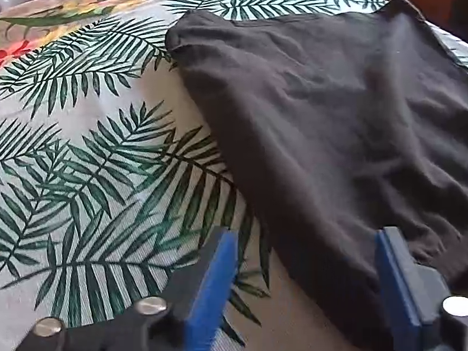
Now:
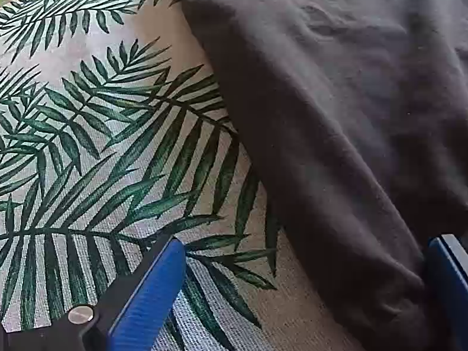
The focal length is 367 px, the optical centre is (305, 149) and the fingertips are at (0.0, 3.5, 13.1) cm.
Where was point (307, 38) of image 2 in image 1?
[284, 102]
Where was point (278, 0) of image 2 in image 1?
[260, 67]
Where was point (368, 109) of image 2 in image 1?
[334, 159]
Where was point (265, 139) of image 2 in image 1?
[256, 185]
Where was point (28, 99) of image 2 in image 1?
[54, 154]
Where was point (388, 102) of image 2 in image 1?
[350, 152]
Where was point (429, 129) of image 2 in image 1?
[381, 173]
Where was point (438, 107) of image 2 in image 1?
[389, 154]
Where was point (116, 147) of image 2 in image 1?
[139, 195]
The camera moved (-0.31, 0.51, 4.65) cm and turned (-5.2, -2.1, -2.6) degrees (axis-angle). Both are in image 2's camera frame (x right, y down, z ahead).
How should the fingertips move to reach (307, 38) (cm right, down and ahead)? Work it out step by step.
Match in image 1: (284, 102)
Lens distortion: too large to triangulate
Estimated depth ≈ 16.9 cm
Right of the camera ≈ 0.1 cm
Down from the camera ≈ -5.3 cm
Offset = (right, down, depth) − fingertips = (0.1, -5.3, 16.9) − (0.0, 3.5, 13.1) = (0.1, -8.8, 3.8) cm
Between the fingers? no
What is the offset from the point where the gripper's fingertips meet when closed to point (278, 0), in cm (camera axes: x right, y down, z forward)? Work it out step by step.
Match in image 1: (260, 67)
Lens distortion: too large to triangulate
Estimated depth ≈ 18.8 cm
Right of the camera ≈ -1.5 cm
Down from the camera ≈ -8.1 cm
Offset = (right, down, depth) − fingertips = (-1.5, -8.1, 18.8) − (0.0, 3.5, 13.1) = (-1.5, -11.6, 5.7) cm
Between the fingers? no
